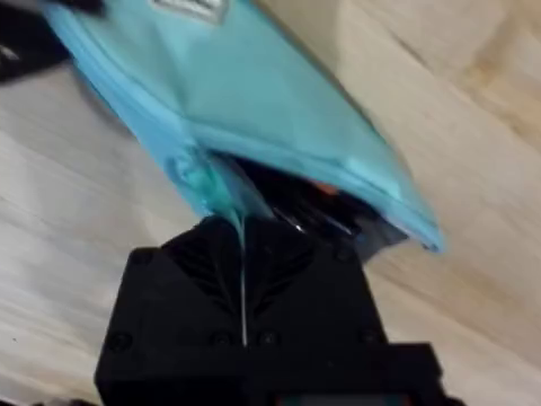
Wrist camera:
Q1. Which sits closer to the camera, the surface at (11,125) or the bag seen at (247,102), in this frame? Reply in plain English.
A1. Of the surface at (11,125) and the bag seen at (247,102), the shallower in depth is the bag seen at (247,102).

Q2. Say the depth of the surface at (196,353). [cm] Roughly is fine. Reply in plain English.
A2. Along the camera's viewing axis, the surface at (196,353) is 11 cm out.

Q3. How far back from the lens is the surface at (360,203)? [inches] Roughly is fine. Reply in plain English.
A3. The surface at (360,203) appears at a camera distance of 10 in.

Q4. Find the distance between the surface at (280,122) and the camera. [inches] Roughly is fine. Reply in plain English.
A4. The surface at (280,122) lies at roughly 7 in from the camera.

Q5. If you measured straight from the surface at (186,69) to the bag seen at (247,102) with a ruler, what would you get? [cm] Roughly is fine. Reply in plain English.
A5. Straight-line distance, the surface at (186,69) to the bag seen at (247,102): 3 cm.

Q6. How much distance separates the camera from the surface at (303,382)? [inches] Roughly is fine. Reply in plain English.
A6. The surface at (303,382) appears at a camera distance of 4 in.

